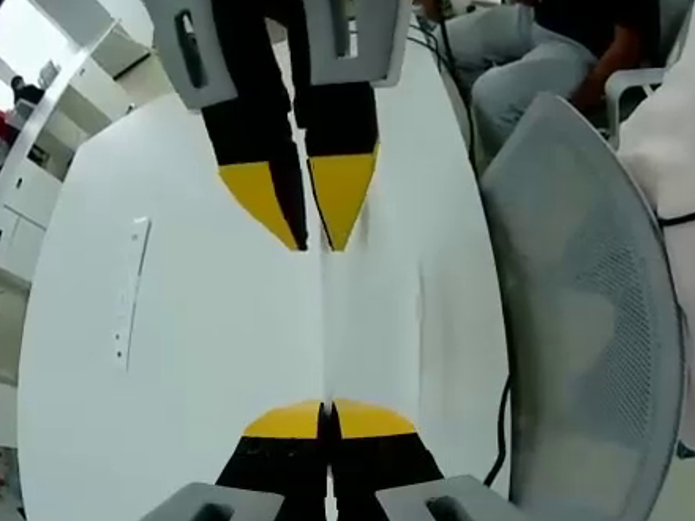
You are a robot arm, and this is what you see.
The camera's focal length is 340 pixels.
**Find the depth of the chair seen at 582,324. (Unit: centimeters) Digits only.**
25.4

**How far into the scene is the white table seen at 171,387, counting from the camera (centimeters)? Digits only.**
42.3

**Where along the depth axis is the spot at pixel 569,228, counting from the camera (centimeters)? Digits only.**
26.7

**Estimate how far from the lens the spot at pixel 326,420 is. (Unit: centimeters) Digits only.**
9.9

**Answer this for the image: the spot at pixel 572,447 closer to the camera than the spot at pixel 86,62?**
yes

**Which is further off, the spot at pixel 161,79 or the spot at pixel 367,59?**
spot at pixel 161,79

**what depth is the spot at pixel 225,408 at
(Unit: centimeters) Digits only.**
39.0

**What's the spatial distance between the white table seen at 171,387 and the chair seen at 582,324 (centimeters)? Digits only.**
52.4

